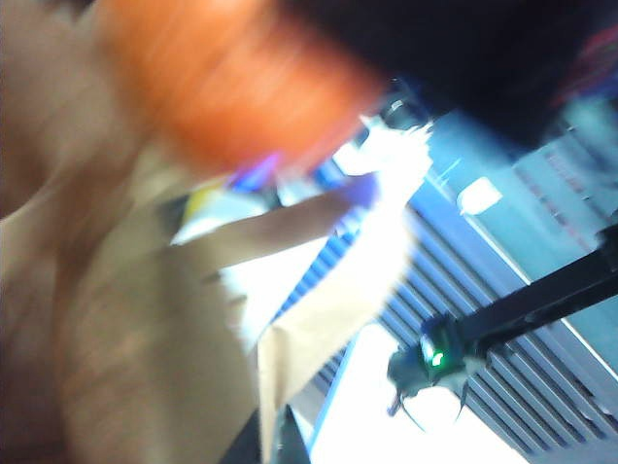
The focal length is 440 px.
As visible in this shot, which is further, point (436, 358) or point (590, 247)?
point (590, 247)

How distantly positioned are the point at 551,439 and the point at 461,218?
0.71 metres

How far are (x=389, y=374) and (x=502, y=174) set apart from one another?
0.56 m

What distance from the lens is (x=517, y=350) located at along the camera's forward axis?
3.725ft

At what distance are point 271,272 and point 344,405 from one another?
19.8 cm

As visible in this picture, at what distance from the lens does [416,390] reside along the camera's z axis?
1.847ft

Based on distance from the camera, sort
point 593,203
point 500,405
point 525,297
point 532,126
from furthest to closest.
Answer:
point 500,405
point 593,203
point 525,297
point 532,126

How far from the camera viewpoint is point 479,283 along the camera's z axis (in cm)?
106.4

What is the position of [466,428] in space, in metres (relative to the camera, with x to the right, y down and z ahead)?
(0.246, 0.305, 0.684)

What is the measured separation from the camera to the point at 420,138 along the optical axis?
2.414 feet

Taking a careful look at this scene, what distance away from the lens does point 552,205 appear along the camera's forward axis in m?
0.93

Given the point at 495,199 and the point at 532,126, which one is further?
the point at 495,199

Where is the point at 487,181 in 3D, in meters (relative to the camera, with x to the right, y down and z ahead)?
(0.391, -0.111, 0.964)

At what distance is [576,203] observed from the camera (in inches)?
35.77

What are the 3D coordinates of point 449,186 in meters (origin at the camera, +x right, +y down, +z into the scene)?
(0.321, -0.105, 1.004)

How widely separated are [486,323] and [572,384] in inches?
31.70

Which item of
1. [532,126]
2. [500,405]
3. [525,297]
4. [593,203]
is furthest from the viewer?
[500,405]

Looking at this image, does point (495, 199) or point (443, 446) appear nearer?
point (443, 446)

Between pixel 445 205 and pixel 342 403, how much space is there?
589mm

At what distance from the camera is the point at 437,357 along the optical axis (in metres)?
0.54

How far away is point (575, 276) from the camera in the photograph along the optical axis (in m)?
0.44

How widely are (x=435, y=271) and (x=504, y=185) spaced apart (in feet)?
0.89

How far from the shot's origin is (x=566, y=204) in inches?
36.19
